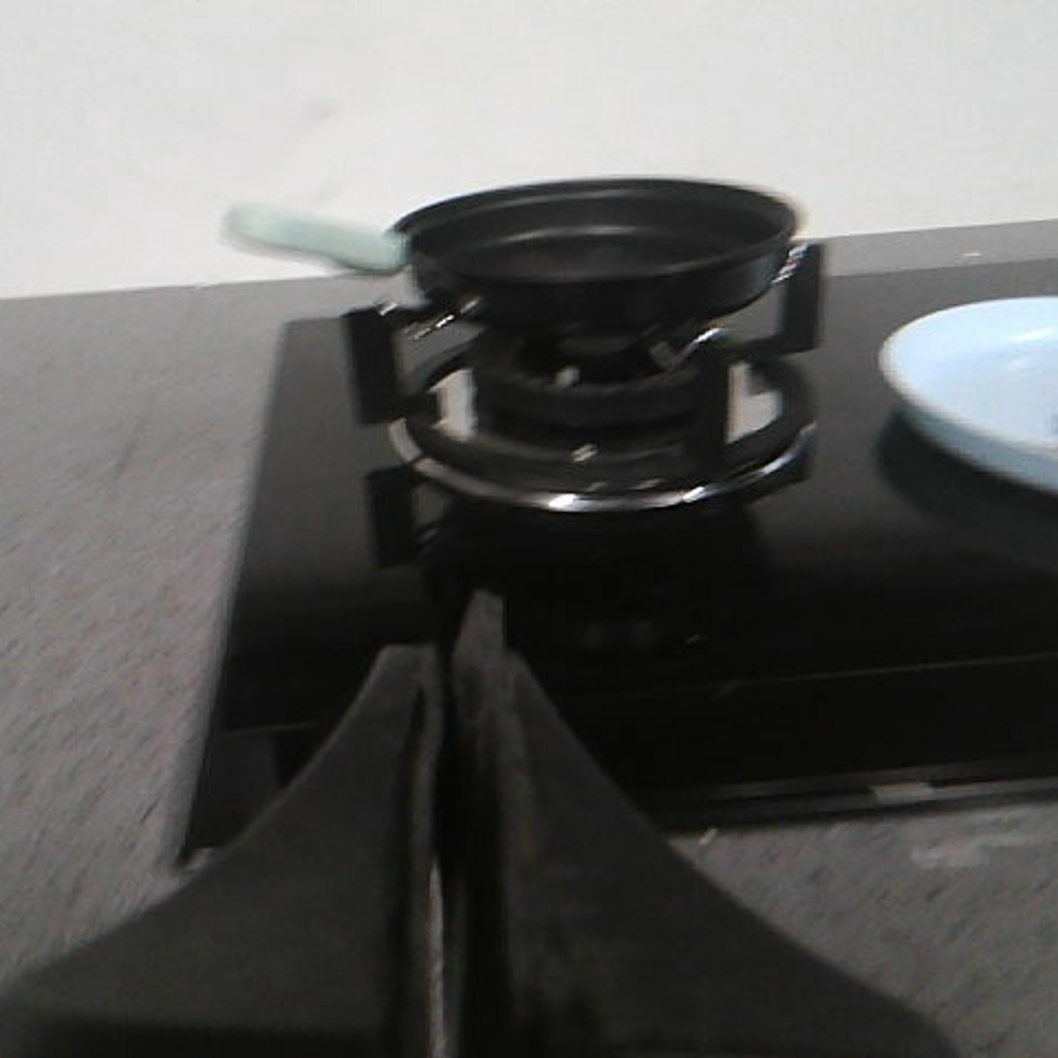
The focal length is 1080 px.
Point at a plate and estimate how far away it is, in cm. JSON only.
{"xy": [986, 375], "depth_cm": 47.6}
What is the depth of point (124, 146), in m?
0.665
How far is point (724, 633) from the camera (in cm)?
32.8
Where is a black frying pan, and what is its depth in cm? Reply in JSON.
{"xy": [576, 254], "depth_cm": 50.0}
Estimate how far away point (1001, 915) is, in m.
0.239
